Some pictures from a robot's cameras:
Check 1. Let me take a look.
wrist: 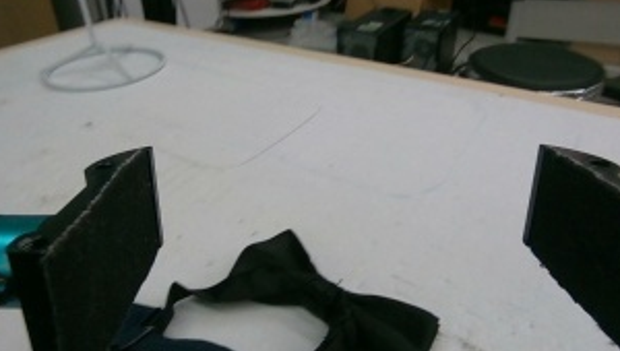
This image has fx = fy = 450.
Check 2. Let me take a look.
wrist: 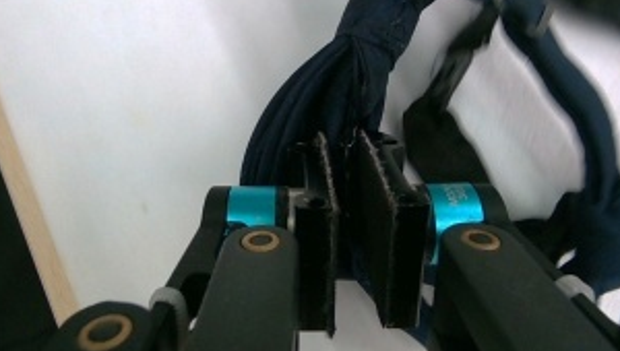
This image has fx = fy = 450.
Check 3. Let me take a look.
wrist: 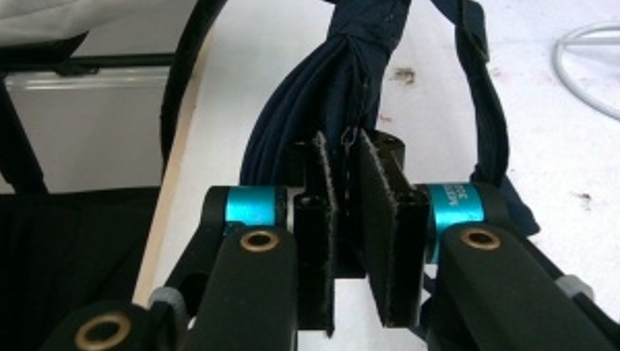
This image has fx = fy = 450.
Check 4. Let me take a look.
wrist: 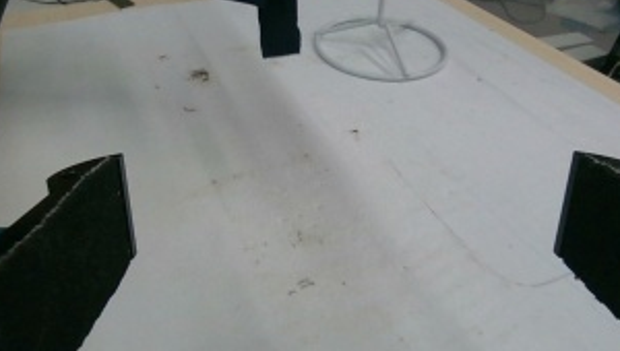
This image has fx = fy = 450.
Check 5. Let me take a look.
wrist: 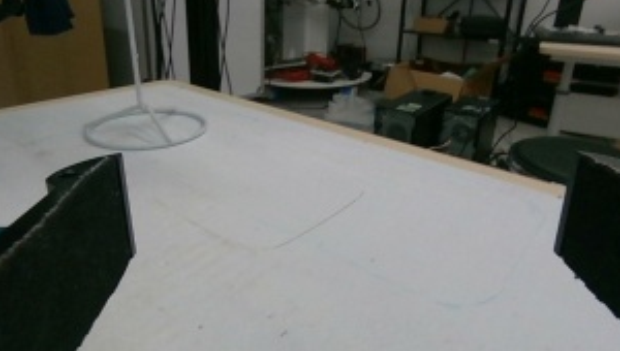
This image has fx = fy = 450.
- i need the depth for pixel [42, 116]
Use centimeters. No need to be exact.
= 56
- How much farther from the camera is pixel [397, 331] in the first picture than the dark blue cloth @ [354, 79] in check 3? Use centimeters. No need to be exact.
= 9
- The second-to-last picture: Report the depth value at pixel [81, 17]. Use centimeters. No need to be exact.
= 49
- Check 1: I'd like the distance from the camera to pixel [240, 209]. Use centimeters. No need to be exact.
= 29
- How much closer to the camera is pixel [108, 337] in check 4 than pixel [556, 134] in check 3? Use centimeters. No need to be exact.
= 10
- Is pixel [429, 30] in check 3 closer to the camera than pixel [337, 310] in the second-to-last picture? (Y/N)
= N
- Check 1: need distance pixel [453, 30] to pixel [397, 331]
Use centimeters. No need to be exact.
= 191
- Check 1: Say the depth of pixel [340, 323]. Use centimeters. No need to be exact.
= 19
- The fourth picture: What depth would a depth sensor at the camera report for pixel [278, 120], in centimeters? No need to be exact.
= 36
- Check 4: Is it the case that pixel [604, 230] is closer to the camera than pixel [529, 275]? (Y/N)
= Y
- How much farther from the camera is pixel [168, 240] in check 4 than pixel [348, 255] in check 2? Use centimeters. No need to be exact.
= 16
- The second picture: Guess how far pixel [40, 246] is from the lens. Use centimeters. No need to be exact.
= 13
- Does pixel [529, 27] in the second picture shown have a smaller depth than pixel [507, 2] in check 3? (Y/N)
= Y
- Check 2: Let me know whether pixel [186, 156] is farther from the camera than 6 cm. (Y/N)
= Y
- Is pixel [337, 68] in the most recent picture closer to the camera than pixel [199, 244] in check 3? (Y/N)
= N
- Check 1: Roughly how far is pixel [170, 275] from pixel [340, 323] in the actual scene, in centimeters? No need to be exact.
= 10
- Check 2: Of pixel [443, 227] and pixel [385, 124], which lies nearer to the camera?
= pixel [443, 227]
